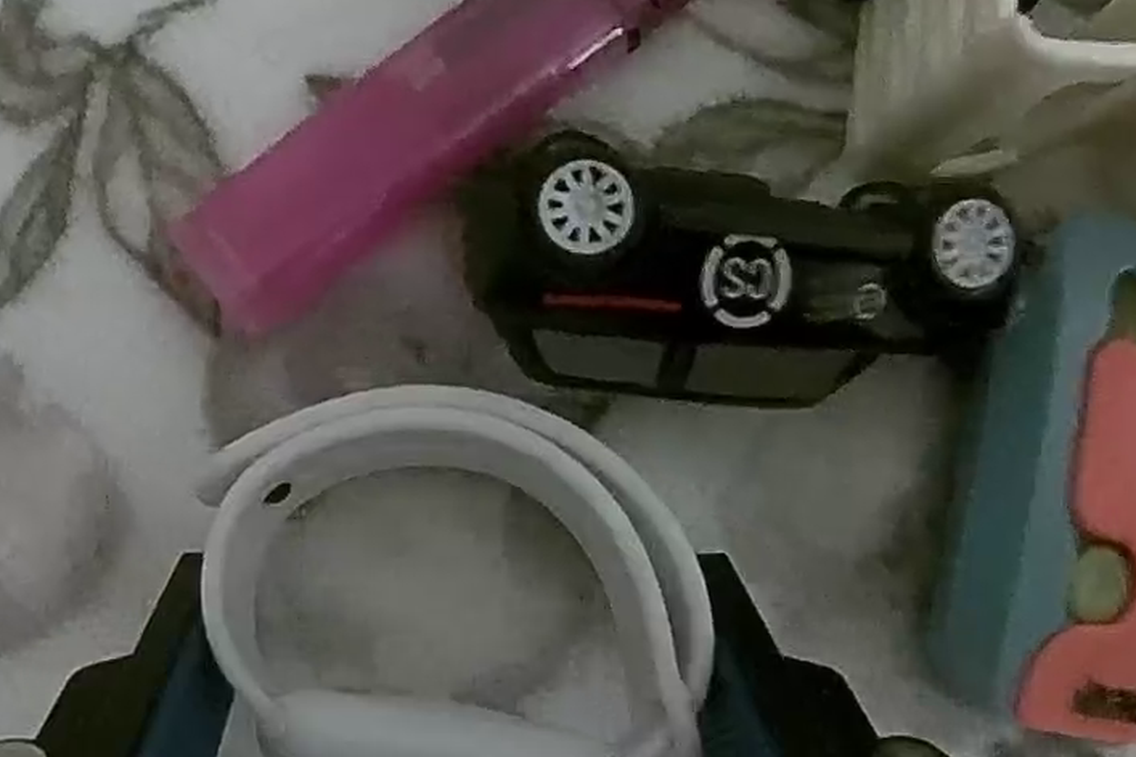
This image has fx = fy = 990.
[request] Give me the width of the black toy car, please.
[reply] 2.5cm
